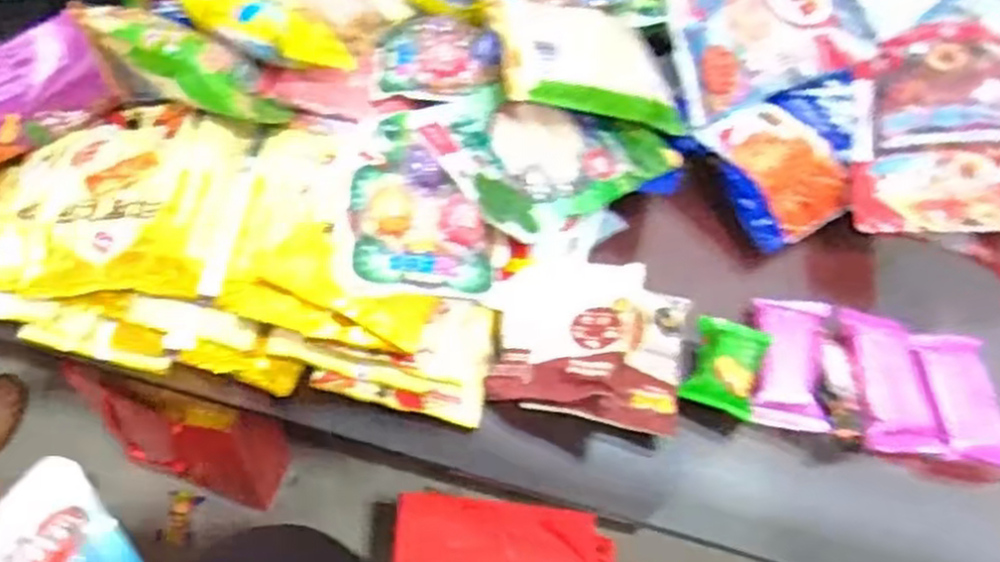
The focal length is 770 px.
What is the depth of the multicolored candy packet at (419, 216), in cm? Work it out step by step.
Edges: (408, 111), (408, 287)
Real span ≈ 11.6 cm
Span in pixels = 287 - 111 = 176 px
Distance from the camera = focal length * real span / span in pixels = 770 * 11.6 / 176 = 50.8 cm
